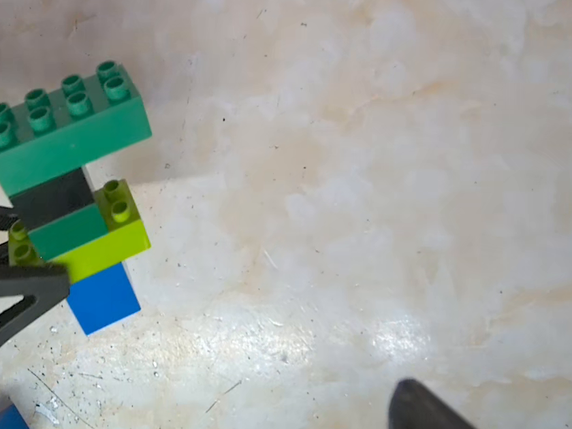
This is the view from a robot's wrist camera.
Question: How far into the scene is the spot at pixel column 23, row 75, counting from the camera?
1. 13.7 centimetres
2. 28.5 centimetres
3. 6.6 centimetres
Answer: 2. 28.5 centimetres

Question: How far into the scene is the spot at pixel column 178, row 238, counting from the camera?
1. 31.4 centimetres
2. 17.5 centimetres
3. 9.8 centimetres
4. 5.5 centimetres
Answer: 1. 31.4 centimetres

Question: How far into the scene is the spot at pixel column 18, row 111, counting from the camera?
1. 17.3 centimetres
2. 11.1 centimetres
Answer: 1. 17.3 centimetres

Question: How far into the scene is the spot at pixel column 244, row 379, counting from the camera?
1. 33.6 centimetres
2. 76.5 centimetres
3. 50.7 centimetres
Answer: 1. 33.6 centimetres

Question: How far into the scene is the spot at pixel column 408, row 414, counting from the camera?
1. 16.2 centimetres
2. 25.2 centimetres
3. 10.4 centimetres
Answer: 3. 10.4 centimetres

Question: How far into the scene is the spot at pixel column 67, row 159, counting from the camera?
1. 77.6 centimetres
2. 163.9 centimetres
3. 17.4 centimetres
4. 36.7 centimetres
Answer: 3. 17.4 centimetres

